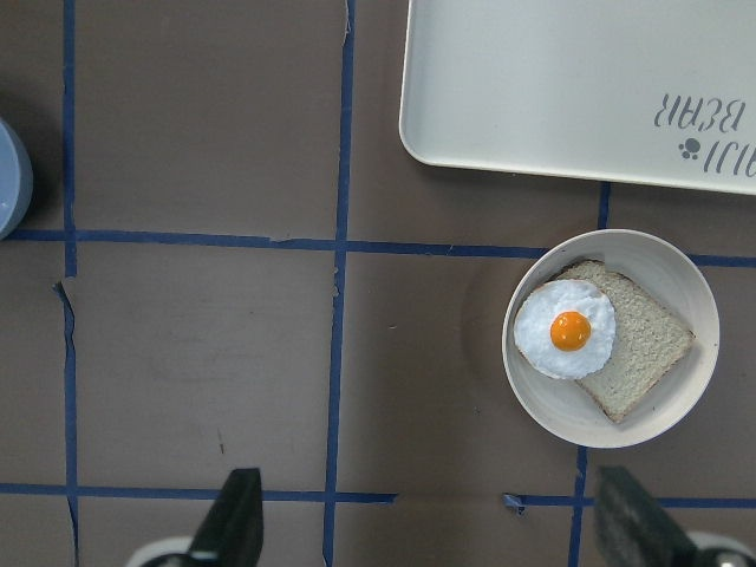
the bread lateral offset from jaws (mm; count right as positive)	235
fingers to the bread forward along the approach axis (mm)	337
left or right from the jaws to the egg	right
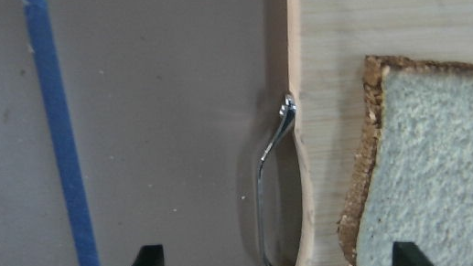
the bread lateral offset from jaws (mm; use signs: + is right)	75
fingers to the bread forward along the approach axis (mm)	25
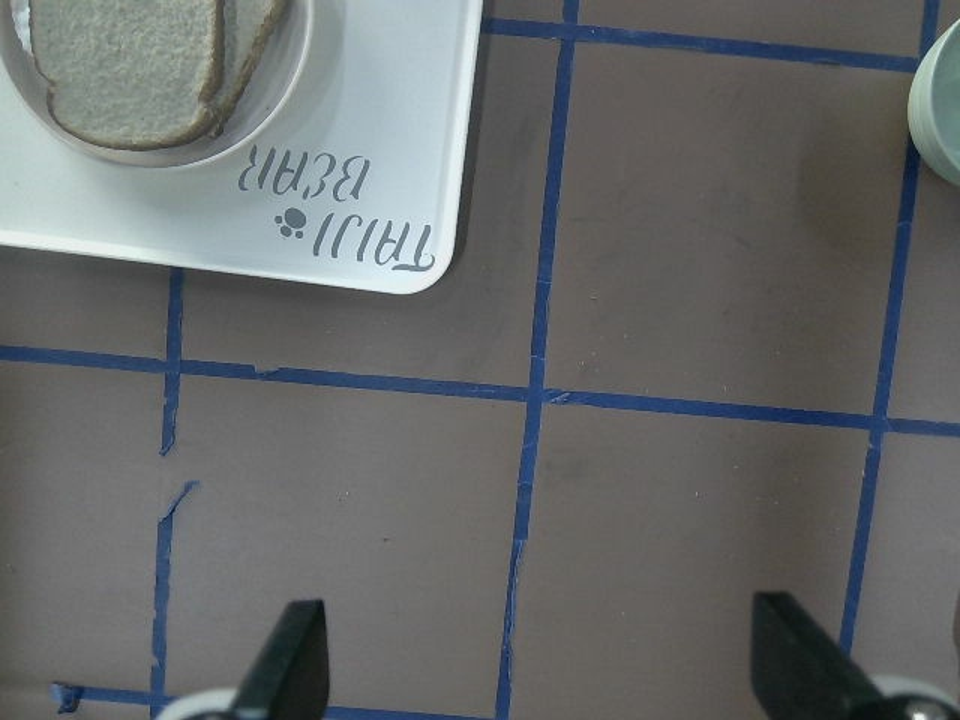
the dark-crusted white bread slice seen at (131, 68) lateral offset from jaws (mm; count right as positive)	-226
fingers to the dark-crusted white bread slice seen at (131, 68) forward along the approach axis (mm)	280
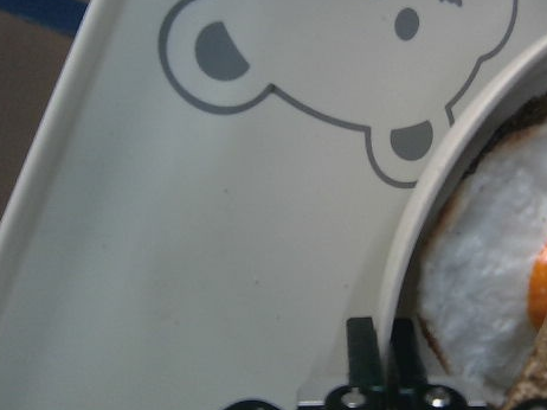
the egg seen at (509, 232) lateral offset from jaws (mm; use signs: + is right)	40
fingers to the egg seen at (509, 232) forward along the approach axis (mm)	9
